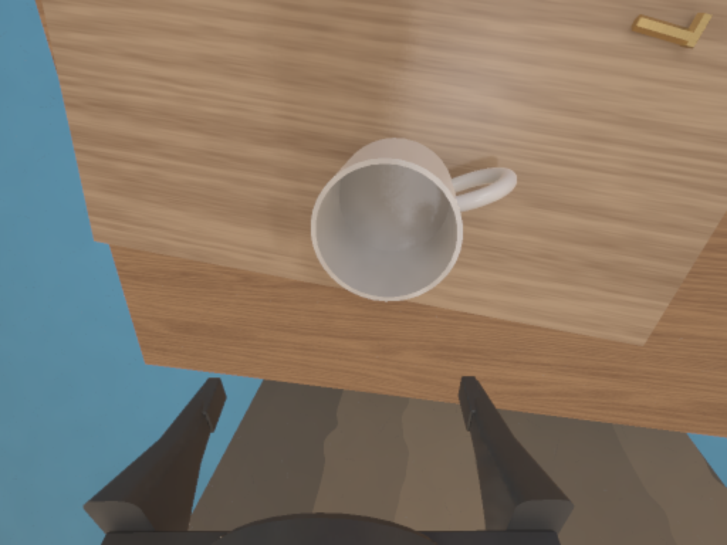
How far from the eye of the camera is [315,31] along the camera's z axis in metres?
0.25

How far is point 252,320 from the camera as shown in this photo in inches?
14.34

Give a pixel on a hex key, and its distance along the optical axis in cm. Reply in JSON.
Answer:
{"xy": [672, 30], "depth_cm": 21.5}

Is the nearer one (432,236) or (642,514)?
(432,236)

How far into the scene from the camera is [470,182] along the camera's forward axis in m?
0.25

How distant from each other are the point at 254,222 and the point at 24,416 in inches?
87.31

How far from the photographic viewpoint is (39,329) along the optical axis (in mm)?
1506

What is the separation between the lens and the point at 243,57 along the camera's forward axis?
260 mm

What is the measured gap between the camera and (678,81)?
232mm

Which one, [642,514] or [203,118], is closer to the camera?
[203,118]

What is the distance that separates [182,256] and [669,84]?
37.9 cm

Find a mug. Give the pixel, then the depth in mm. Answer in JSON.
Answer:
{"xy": [396, 219], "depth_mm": 292}

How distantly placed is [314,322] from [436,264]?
0.15 metres

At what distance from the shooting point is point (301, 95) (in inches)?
10.46

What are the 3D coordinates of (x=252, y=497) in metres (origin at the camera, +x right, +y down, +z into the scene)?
(-0.173, 0.349, 0.590)

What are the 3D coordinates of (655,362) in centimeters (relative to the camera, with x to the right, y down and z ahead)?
(24.8, 7.7, 32.4)

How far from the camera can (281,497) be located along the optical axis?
1.940 feet

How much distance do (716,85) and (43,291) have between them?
1.84m

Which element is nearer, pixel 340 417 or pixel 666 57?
pixel 666 57
